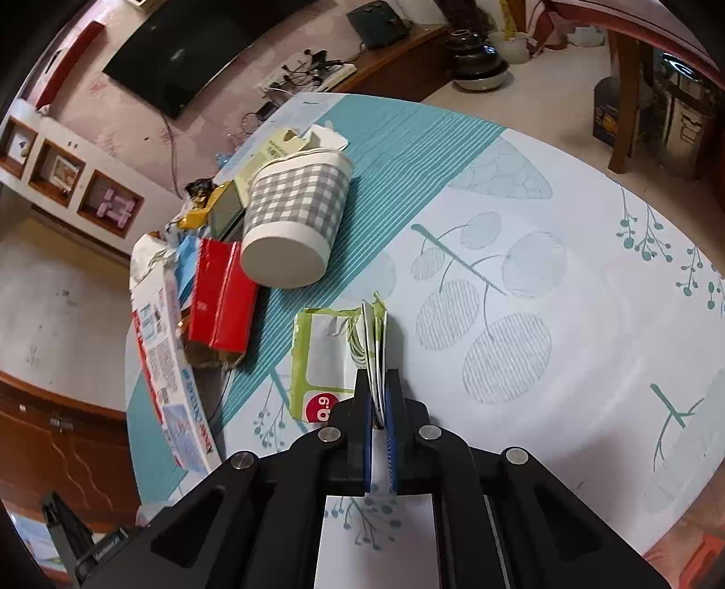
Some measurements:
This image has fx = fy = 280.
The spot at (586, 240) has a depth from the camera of 98 mm.
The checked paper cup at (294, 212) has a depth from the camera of 151 mm.
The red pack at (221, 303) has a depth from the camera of 177 mm.
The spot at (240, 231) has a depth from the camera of 233 mm.
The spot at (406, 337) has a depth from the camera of 131 mm.
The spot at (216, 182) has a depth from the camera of 413 mm.
